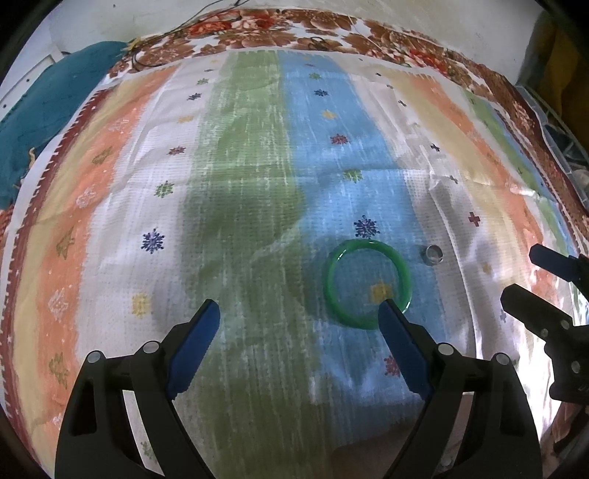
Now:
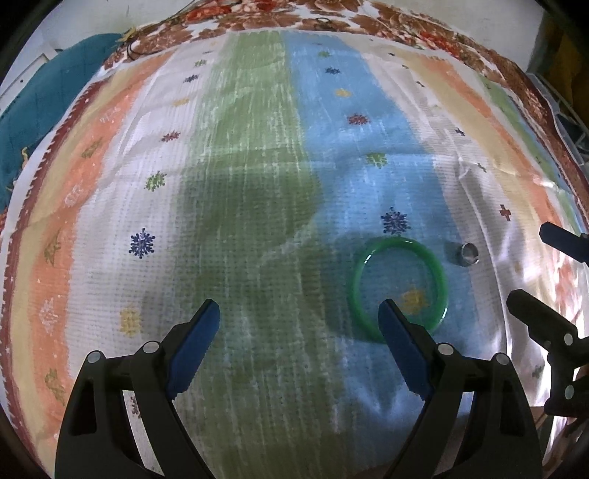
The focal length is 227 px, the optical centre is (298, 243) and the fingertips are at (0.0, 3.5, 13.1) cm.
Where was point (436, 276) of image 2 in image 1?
[401, 272]
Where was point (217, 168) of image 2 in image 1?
[217, 180]
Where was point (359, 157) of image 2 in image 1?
[338, 173]
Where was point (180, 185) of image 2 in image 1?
[187, 194]
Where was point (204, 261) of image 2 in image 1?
[206, 256]
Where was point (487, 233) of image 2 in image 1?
[454, 237]
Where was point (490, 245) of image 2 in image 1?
[456, 248]
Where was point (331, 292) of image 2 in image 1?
[310, 283]
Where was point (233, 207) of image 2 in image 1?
[232, 214]
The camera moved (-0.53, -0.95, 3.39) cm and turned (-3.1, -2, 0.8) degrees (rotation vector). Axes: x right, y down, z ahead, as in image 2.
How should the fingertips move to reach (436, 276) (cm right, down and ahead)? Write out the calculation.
In image 1: (401, 272)
Lens distortion: too large to triangulate
Depth by eye ≈ 14.1 cm
Right of the camera ≈ 10.0 cm
Down from the camera ≈ 2.4 cm
From the fingertips = (right, down, depth) - fingertips = (10.0, 2.4, 14.1) - (0.0, 3.5, 13.1) = (10.0, -1.1, 1.0) cm
Between the fingers? no
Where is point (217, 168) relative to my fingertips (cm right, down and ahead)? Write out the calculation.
In image 1: (217, 180)
Lens distortion: small
With the camera's turn undone = (217, 180) rotated by (3.1, 2, -0.8) degrees = (224, 168)
Shift in x = 224 - 217 = 7 px, too small to triangulate
Depth by eye ≈ 16.7 cm
Right of the camera ≈ -6.6 cm
Down from the camera ≈ -6.0 cm
From the fingertips = (right, down, depth) - fingertips = (-6.6, -6.0, 16.7) - (0.0, 3.5, 13.1) = (-6.6, -9.5, 3.6) cm
Between the fingers? no
